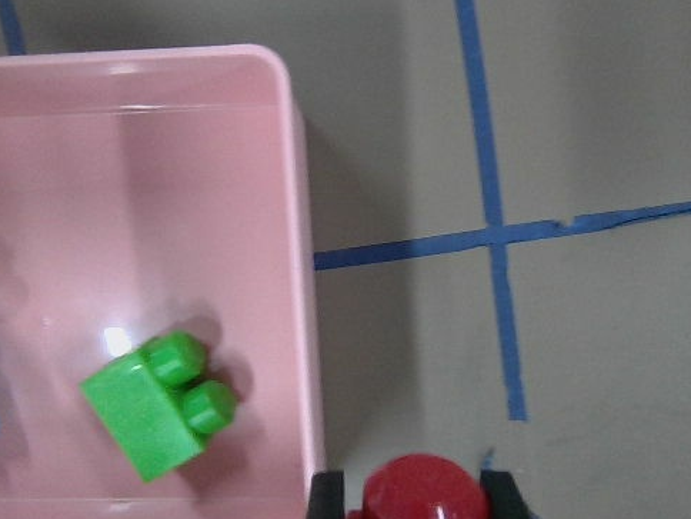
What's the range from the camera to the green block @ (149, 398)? It's roughly 317 mm from the lens.
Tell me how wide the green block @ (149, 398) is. Something like 49 mm.
